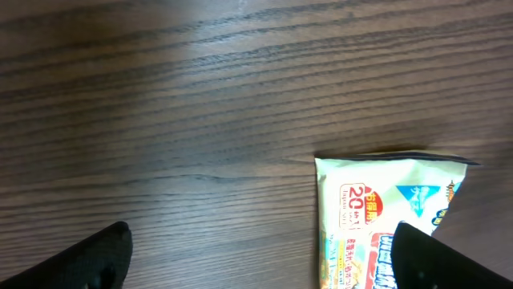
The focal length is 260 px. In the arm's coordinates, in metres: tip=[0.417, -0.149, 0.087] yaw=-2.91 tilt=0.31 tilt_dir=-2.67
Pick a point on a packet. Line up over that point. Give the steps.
Packet: at (387, 189)
Going straight down, the gripper lands at: (216, 145)
Gap right in the image: about 0.135 m
Gap up in the image: about -0.045 m
Image right, in the arm's axes = (cos(yaw), sin(yaw)) = (cos(-2.91), sin(-2.91)) = (-0.973, -0.230)
Image up, in the arm's axes = (-sin(yaw), cos(yaw)) = (0.230, -0.973)
Move = gap right * image right + gap up * image up = 0.135 * (-0.973, -0.230) + (-0.045) * (0.230, -0.973) = (-0.142, 0.013) m
New position = tip + move = (0.417, -0.149) + (-0.142, 0.013) = (0.275, -0.136) m
Length of the move = sqrt((-0.142)^2 + 0.013^2) = 0.143 m
Lined up already (within 0.02 m)? 0.143 >= 0.02, so no
